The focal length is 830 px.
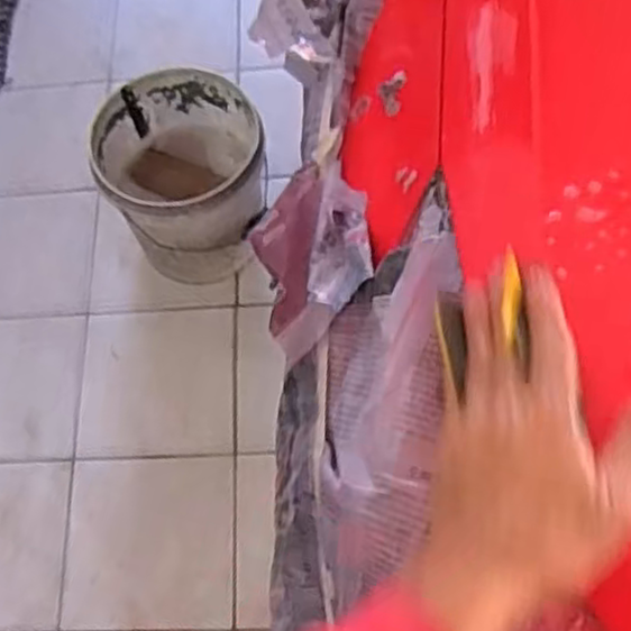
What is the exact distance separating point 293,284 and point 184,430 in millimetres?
862

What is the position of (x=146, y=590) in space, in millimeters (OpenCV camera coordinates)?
(-281, 457, 1358)

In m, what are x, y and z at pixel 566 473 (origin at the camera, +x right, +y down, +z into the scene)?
(0.117, 0.074, 0.397)

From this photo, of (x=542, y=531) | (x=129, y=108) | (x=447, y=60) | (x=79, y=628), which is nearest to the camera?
(x=542, y=531)

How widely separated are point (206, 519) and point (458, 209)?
98.6 cm

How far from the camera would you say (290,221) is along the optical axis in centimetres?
69.0

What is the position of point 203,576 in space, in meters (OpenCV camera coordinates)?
(-0.186, 0.435, 1.366)

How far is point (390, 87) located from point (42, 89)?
54.25 inches

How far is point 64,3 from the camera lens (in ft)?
6.330

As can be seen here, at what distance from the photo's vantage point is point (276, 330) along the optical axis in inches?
26.88

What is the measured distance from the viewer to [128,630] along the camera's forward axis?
1329 mm

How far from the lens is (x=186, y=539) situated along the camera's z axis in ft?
4.557

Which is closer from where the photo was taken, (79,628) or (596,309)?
(596,309)

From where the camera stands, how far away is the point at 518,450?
1.356 feet

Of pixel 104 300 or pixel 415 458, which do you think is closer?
pixel 415 458

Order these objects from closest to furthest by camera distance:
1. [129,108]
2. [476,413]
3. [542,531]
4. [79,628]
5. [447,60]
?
[542,531]
[476,413]
[447,60]
[79,628]
[129,108]

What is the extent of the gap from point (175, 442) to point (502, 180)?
1.033m

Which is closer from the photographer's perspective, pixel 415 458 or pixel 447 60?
pixel 415 458

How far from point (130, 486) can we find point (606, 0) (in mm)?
1138

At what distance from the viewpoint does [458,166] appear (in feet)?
1.871

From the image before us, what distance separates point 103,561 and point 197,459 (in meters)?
0.231

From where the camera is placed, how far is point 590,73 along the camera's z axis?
0.527 m

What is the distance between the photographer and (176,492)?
1.421 m
